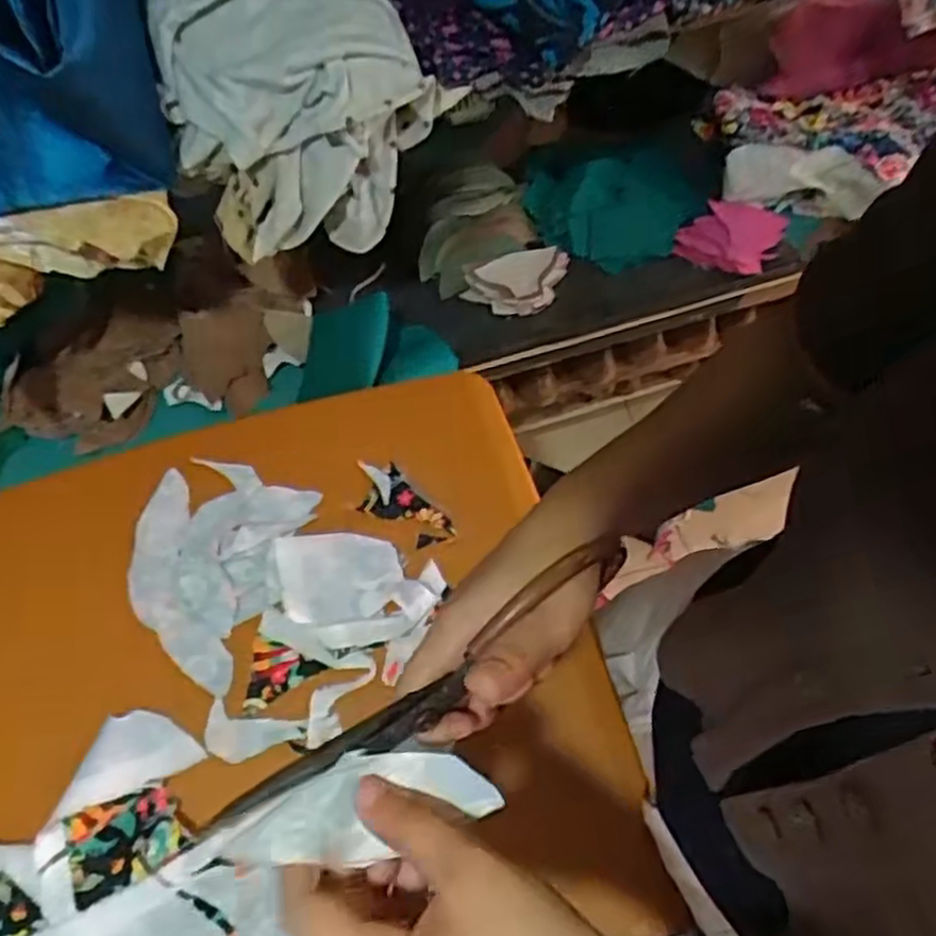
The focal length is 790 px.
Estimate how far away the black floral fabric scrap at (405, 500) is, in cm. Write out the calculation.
Opposite edges: (359, 461), (441, 543)
Physical span: about 9.3 cm
Span in pixels = sqrt((441 - 359)^2 + (543 - 461)^2) = 116 px
Depth = focal length * physical span / span in pixels = 790 * 9.3 / 116 = 63.3 cm
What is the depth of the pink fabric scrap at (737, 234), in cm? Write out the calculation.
Opposite edges: (679, 229), (774, 250)
Physical span: about 10.4 cm
Span in pixels = sqrt((774 - 679)^2 + (250 - 229)^2) = 97 px
Depth = focal length * physical span / span in pixels = 790 * 10.4 / 97 = 84.7 cm
